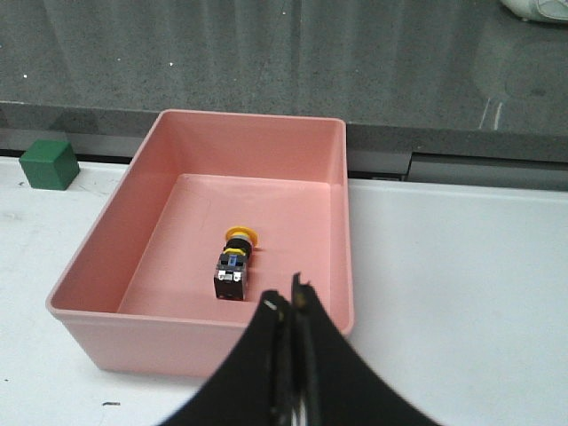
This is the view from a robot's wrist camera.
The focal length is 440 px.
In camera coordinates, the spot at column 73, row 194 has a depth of 595mm.
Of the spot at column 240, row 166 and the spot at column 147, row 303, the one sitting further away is the spot at column 240, row 166.
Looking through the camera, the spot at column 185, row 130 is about 579mm away.
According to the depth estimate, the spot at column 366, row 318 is 456mm from the camera.
